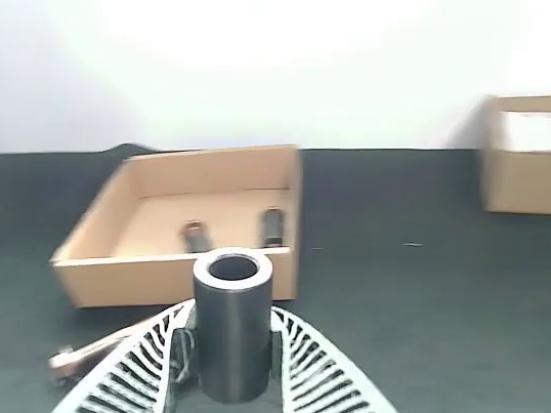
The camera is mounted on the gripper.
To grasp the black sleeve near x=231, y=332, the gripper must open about 1.9 centimeters.
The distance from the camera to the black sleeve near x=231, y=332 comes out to 11.6 centimeters.
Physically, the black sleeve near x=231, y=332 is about 4.2 centimeters in length.
